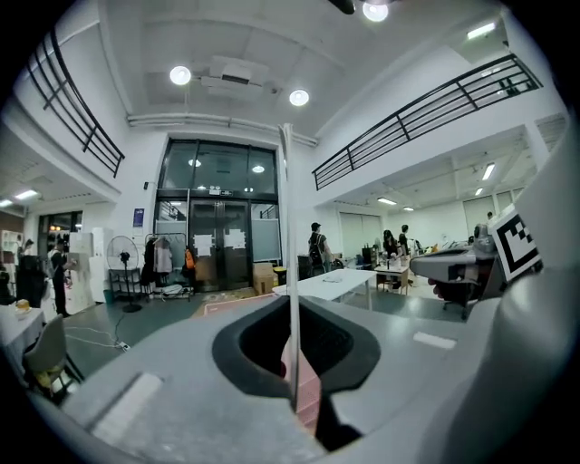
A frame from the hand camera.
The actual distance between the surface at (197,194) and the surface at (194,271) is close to 1.99 m.
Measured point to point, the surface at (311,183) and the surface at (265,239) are 2.45 m apart.
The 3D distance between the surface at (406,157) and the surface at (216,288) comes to 5.10 m.
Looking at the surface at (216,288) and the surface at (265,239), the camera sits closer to the surface at (216,288).
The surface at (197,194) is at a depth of 3.13 m.
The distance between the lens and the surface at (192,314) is 1.84 m.
